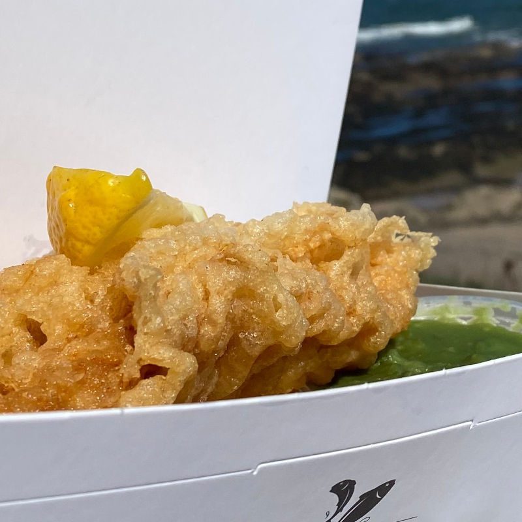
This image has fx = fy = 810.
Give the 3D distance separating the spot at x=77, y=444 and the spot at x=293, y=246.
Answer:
5.1 inches.
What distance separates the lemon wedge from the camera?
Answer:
12.0 inches.
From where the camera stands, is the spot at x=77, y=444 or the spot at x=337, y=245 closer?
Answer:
The spot at x=77, y=444.
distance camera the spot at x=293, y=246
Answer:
12.8 inches.
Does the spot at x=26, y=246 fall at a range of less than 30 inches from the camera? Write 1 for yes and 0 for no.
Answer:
1
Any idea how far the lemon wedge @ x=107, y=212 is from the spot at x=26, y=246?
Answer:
4.3 inches.
